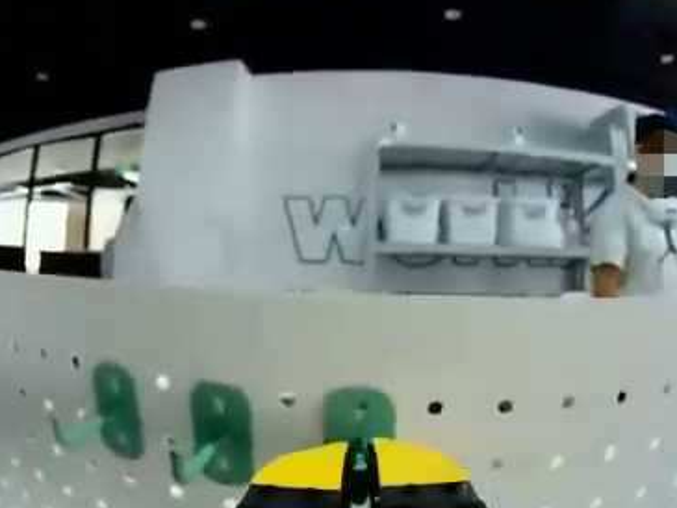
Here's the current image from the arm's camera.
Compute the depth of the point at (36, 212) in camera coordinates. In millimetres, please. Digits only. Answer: 3453
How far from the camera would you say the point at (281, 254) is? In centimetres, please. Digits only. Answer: 271.9
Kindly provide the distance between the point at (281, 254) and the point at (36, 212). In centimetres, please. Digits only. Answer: 314.1
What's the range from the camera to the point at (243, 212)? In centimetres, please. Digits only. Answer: 272.5
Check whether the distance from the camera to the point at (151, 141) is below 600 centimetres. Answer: yes
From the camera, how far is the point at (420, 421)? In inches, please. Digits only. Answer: 5.0
